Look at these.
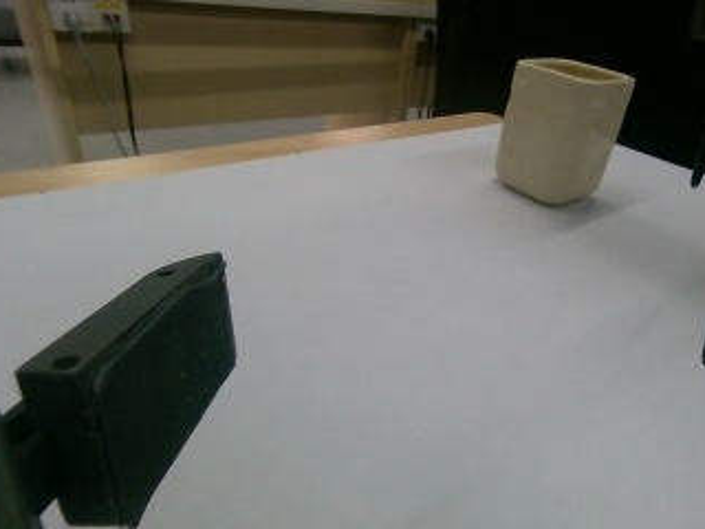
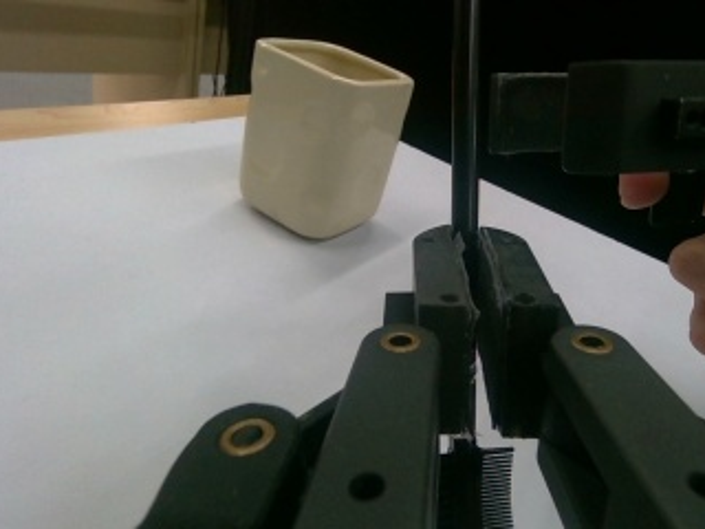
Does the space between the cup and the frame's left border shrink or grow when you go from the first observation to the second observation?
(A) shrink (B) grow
A
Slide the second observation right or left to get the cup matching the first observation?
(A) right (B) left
A
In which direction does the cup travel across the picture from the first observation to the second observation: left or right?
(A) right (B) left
B
